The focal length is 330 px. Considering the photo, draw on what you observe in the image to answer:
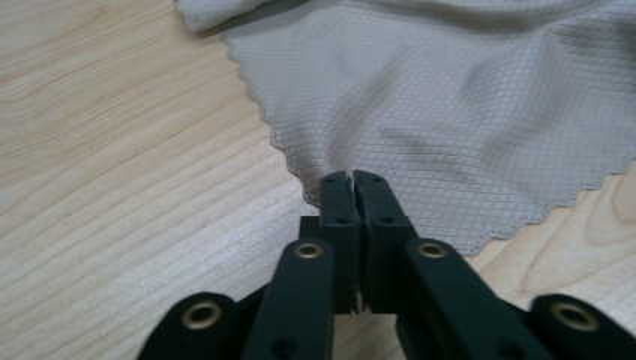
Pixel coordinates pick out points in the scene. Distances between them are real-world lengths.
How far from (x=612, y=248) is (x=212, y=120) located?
15.3 cm

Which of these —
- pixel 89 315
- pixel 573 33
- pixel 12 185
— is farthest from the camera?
pixel 573 33

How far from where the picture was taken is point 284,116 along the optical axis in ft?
0.452

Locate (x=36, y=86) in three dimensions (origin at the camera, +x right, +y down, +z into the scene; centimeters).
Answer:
(-13.1, -4.4, 15.0)

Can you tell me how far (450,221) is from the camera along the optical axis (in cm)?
9.6

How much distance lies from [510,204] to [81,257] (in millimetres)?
147

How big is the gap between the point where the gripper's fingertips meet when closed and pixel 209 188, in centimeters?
5.1

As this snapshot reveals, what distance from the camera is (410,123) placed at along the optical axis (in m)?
0.122

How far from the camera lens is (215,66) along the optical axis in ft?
0.503

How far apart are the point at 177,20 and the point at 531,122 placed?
17.7cm

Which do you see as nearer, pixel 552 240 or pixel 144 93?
pixel 552 240

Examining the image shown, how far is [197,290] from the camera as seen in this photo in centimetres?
10.4

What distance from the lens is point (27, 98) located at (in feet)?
0.481

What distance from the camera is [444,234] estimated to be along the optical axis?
0.093m

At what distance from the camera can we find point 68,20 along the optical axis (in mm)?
174

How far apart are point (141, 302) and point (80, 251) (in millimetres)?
31

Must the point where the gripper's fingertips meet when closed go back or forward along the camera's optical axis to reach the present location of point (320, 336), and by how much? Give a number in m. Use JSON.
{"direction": "back", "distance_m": 0.064}

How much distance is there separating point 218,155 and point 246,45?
64 millimetres

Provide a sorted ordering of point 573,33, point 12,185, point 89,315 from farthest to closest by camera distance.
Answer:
1. point 573,33
2. point 12,185
3. point 89,315

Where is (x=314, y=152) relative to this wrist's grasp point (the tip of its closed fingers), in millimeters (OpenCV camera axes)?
(-11, -17, 2)

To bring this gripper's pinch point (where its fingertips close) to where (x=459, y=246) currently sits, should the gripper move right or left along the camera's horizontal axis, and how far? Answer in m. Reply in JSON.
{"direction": "right", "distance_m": 0.033}

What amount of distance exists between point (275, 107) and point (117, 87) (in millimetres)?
75

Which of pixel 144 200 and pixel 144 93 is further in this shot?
pixel 144 93

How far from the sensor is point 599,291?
0.330ft

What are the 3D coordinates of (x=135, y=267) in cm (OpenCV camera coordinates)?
(-6.1, 2.9, 10.8)

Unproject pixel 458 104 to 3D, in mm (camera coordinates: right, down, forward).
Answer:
(60, -32, 138)
